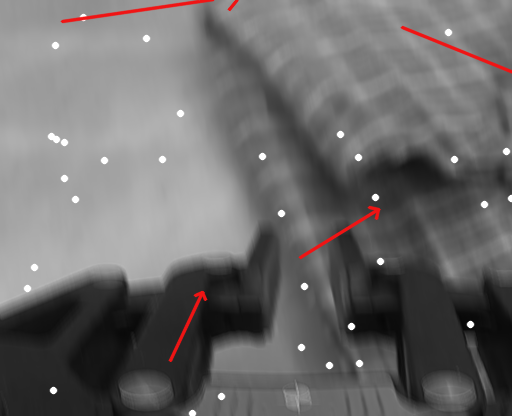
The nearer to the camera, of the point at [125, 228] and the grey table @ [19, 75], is the point at [125, 228].
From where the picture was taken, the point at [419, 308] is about 87 millimeters away.
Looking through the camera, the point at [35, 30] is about 299 millimeters away.
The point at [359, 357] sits 160 millimeters from the camera.
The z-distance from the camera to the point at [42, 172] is 240 millimeters.
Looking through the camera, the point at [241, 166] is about 248 millimeters away.
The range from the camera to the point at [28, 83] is 272 millimeters.
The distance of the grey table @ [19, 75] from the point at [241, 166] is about 148 millimeters.
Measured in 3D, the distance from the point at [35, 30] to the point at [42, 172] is 118 millimeters.
